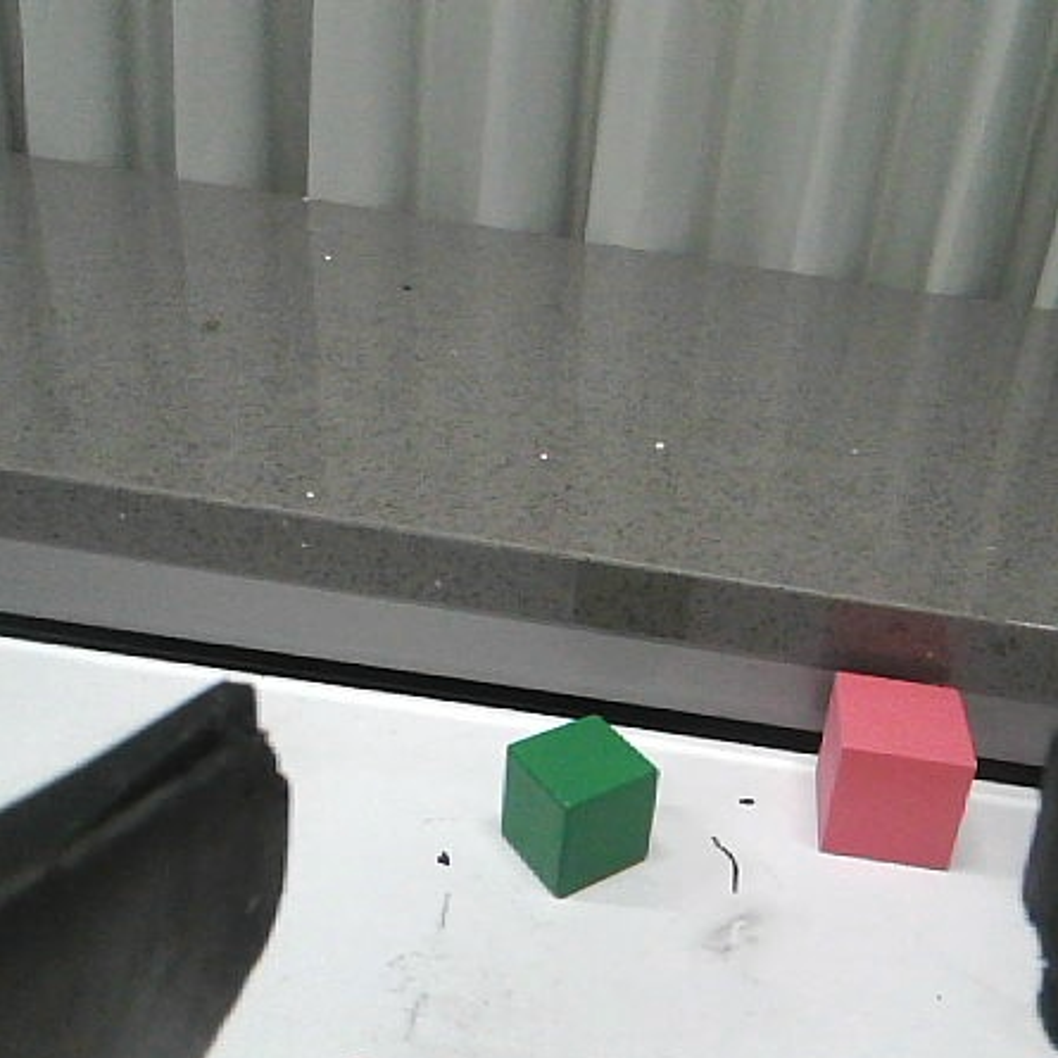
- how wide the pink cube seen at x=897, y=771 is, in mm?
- about 70 millimeters
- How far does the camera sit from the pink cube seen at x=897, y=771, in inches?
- about 20.1 inches
